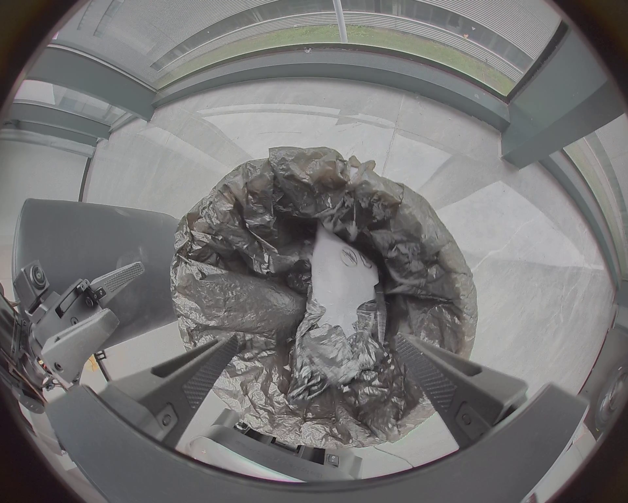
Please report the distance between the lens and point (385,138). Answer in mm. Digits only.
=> 302
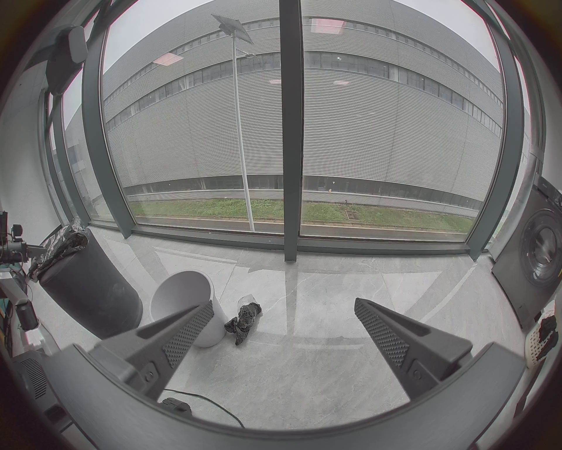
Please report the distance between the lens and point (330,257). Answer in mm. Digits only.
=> 833
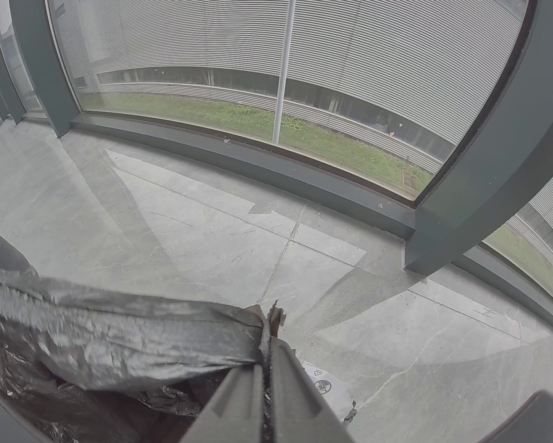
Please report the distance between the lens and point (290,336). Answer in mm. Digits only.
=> 302
